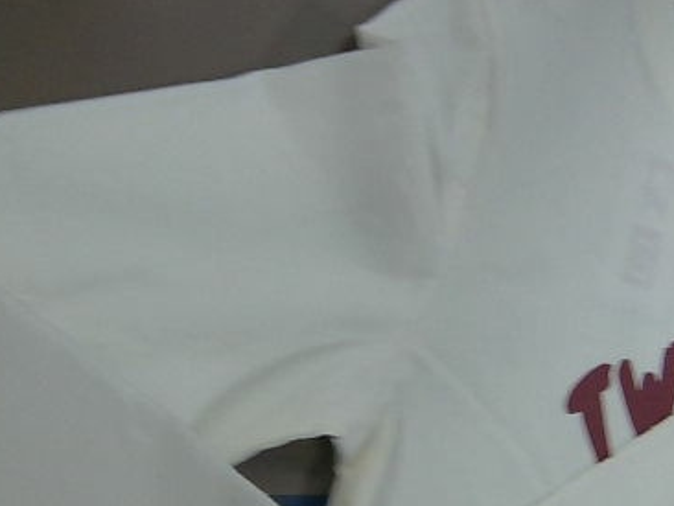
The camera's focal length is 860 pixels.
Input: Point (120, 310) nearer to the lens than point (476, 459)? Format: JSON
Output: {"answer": true}
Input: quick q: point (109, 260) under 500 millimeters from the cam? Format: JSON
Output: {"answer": true}
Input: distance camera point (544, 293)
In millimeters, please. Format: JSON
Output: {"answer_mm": 366}
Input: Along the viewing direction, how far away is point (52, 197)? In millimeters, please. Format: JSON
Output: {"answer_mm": 286}
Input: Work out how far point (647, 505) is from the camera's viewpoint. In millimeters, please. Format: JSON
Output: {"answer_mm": 380}
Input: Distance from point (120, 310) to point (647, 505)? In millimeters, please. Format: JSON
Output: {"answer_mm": 252}
